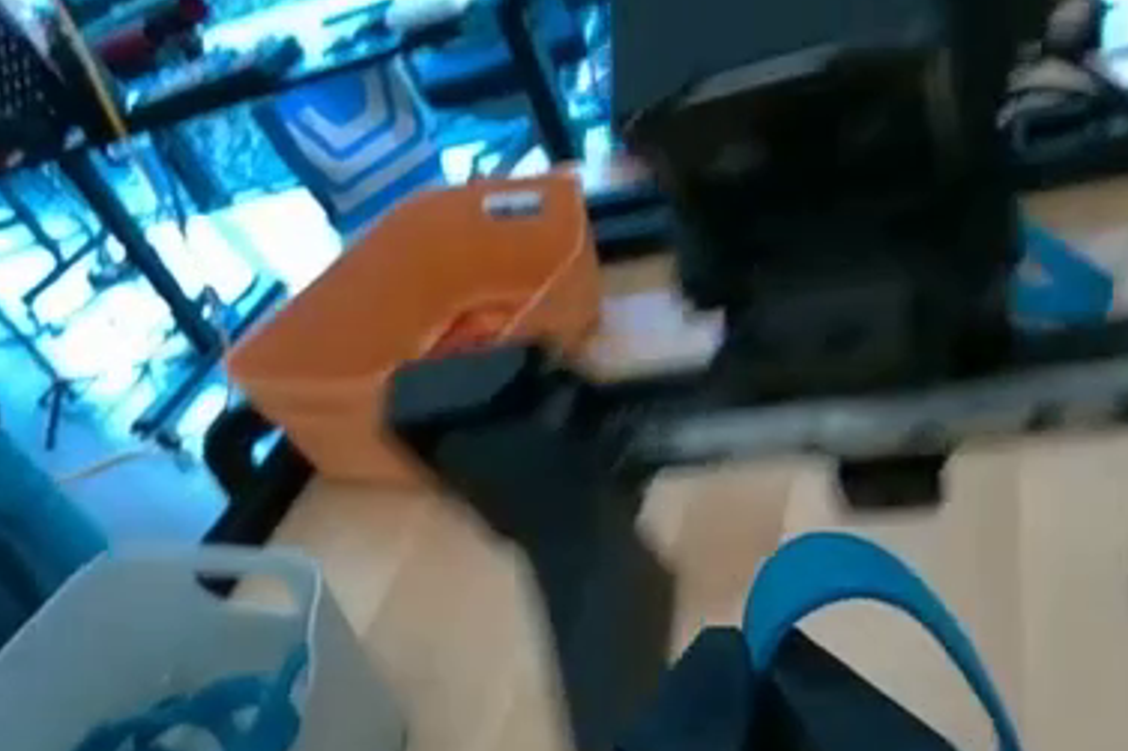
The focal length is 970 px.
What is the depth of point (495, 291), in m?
0.626
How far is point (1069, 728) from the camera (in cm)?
29.3
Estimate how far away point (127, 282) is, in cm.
366.2
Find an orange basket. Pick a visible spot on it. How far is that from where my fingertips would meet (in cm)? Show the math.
Where the fingertips would meet: at (757, 670), depth ≈ 11.0 cm
Orange basket: at (468, 270), depth ≈ 62.1 cm
Forward = object depth − fingertip depth = 62.1 − 11.0 = 51.1 cm
Right of the fingertips ≈ -13.8 cm
Down from the fingertips ≈ -16.6 cm
Distance = √(forward² + right² + down²) = √(51.1² + (-13.8)² + (-16.6)²) = 55.5 cm
